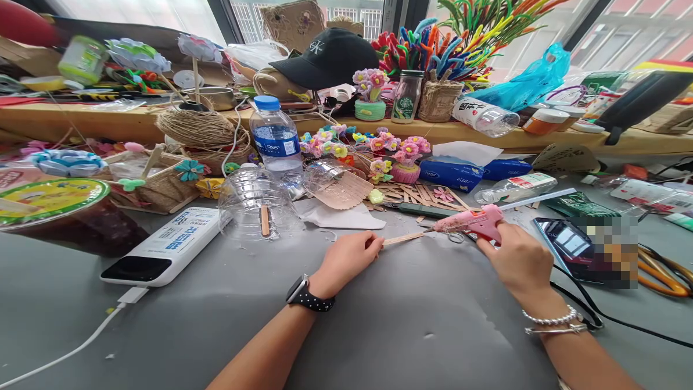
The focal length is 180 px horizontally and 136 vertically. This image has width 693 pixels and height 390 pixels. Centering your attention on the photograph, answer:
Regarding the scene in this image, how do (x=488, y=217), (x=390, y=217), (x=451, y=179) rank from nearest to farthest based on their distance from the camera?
(x=488, y=217)
(x=390, y=217)
(x=451, y=179)

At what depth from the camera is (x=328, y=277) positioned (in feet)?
0.711

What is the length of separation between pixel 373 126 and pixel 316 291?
0.422 m

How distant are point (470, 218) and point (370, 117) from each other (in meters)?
0.343

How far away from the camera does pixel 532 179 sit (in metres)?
0.367

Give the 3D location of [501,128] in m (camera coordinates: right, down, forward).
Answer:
(0.320, -0.183, 0.343)

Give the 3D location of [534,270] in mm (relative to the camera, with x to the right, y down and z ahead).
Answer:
(218, 117, 190)

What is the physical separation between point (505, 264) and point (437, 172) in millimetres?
284

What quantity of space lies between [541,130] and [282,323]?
0.650 metres

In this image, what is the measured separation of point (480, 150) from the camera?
36.0 centimetres

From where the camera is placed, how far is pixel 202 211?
338 mm

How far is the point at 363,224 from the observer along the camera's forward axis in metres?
0.336

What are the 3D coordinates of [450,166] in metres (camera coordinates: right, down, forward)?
(0.238, -0.086, 0.393)

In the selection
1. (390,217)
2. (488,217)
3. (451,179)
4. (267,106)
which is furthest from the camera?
(451,179)

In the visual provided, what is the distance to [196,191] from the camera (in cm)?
39.4

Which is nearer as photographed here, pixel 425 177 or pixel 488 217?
pixel 488 217

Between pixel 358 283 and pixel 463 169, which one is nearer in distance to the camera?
pixel 358 283

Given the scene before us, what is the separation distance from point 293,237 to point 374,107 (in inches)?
15.13

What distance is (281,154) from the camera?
0.339 m

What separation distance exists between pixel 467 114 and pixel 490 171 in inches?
7.81

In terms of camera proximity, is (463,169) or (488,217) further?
(463,169)

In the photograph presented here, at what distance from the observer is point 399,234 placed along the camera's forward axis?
12.62 inches

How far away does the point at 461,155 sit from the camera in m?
0.398
